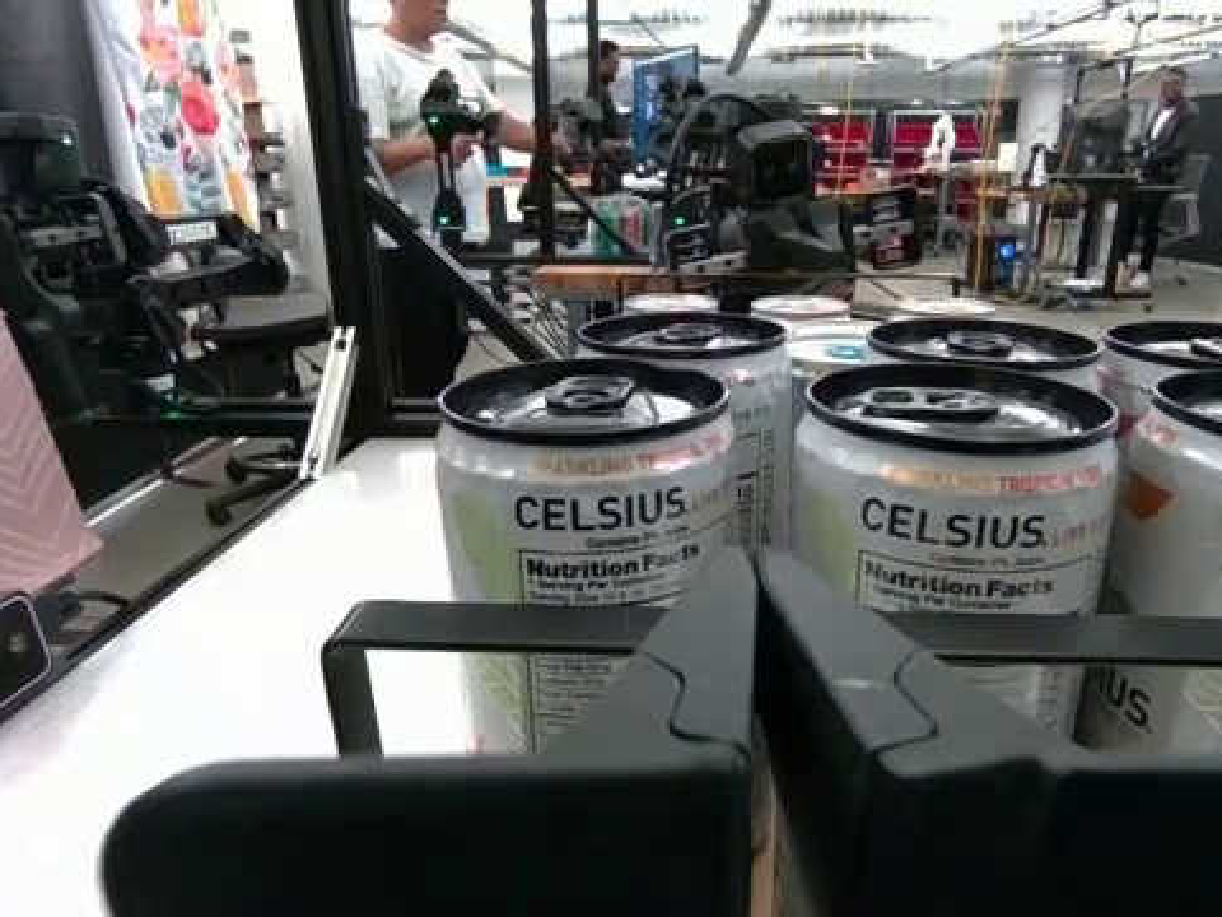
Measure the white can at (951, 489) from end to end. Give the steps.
Physical span ~ 5.3 cm
Endpoints: (796, 482), (1112, 497)
Span in the image = sqrt((1112 - 796)**2 + (497 - 482)**2) = 316 px
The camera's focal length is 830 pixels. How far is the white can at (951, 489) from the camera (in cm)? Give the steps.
Distance from the camera = focal length * physical span / span in the image = 830 * 5.3 / 316 = 13.9 cm
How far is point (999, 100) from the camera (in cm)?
475.6
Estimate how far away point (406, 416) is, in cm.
84.2
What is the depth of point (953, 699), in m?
0.07
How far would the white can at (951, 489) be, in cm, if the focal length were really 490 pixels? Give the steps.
Distance from the camera = focal length * physical span / span in the image = 490 * 5.3 / 316 = 8.2 cm
